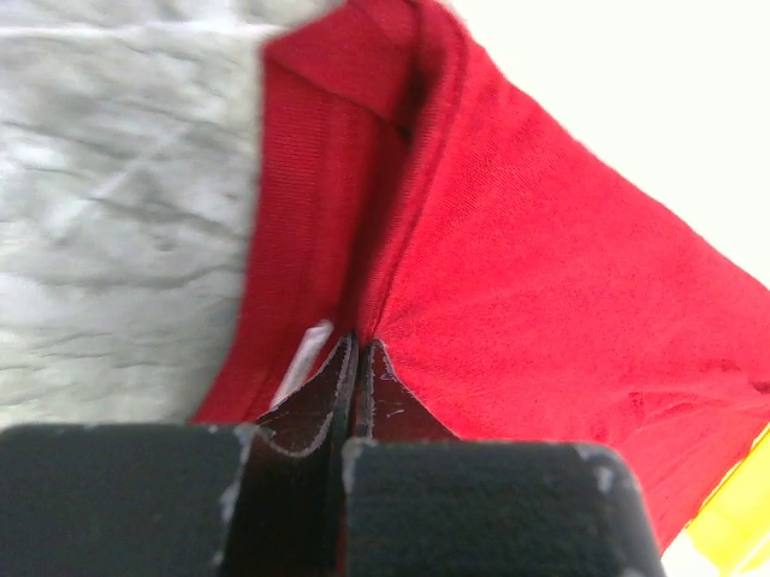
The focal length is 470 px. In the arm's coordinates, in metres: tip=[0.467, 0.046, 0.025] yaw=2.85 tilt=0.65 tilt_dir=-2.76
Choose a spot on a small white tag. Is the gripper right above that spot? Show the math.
Small white tag: pixel (302, 355)
Spot straight below the gripper: (350, 332)
Gap right in the picture ≈ -0.018 m
Gap up in the picture ≈ -0.001 m
Picture right, in the arm's axes = (cos(yaw), sin(yaw)) = (cos(2.85), sin(2.85)) = (-0.958, 0.287)
Picture up, in the arm's axes = (-sin(yaw), cos(yaw)) = (-0.287, -0.958)
Move = gap right × picture right + gap up × picture up = -0.018 × (-0.958, 0.287) + (-0.001) × (-0.287, -0.958) = (0.018, -0.004) m
New position = tip + move = (0.467, 0.046) + (0.018, -0.004) = (0.485, 0.042) m
Distance to move = √(0.018² + (-0.004)²) = 0.018 m
Lined up (within 0.02 m)? 0.018 < 0.02, so yes
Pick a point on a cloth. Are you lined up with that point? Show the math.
Cloth: pixel (505, 301)
Spot straight below the gripper: (350, 332)
Gap right in the picture ≈ 0.066 m
Gap up in the picture ≈ -0.005 m (measured in the arm's xy plane; from this camera angle, the point appears above the landing spot)
Picture right, in the arm's axes = (cos(yaw), sin(yaw)) = (cos(2.85), sin(2.85)) = (-0.958, 0.287)
Picture up, in the arm's axes = (-sin(yaw), cos(yaw)) = (-0.287, -0.958)
Move = gap right × picture right + gap up × picture up = 0.066 × (-0.958, 0.287) + (-0.005) × (-0.287, -0.958) = (-0.062, 0.024) m
New position = tip + move = (0.467, 0.046) + (-0.062, 0.024) = (0.405, 0.070) m
Distance to move = √((-0.062)² + 0.024²) = 0.066 m
Lined up (within 0.02 m)? 0.066 ≥ 0.02, so no
